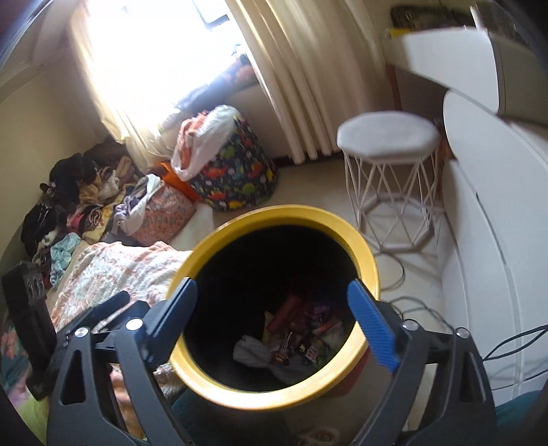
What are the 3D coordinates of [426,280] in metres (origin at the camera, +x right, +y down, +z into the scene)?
(0.563, 0.201, 0.595)

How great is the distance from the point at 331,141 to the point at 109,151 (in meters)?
1.844

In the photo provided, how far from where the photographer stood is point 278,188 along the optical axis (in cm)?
133.3

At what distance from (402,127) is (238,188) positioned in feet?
2.949

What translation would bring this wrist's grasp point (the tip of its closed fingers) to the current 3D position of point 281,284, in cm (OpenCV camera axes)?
(1.5, 7.7, 26.3)

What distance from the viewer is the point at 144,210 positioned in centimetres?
123.2

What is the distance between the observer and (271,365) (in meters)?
0.305

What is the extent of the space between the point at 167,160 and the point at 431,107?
1.956 metres

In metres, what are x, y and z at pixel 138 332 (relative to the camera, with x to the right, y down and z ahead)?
(-0.053, 0.042, 0.062)

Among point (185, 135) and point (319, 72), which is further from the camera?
point (185, 135)

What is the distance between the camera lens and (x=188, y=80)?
1.353 meters

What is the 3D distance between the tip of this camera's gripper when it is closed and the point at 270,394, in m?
0.105

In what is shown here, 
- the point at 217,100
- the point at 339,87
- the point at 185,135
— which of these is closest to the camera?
the point at 339,87

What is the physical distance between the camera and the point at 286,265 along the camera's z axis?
0.355 meters

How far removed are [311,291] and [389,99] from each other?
1070 mm

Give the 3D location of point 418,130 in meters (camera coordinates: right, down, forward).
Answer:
(0.435, -0.283, 0.469)

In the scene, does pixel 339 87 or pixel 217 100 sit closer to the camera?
pixel 339 87

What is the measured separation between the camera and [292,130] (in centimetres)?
108.6

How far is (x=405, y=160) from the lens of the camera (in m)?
0.452

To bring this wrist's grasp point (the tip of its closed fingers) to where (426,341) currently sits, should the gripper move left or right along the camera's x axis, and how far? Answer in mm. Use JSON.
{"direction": "right", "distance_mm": 57}

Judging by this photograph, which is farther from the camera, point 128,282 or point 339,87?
point 339,87

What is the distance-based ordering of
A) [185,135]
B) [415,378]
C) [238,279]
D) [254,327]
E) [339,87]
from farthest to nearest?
1. [185,135]
2. [339,87]
3. [254,327]
4. [238,279]
5. [415,378]

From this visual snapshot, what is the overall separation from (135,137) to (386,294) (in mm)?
1952

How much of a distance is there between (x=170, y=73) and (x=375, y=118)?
5.619 feet

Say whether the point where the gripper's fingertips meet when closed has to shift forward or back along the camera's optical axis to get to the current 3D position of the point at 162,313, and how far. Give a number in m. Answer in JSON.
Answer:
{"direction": "back", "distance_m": 0.051}

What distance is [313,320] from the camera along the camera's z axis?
36.1 cm

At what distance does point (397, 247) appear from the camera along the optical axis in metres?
0.721
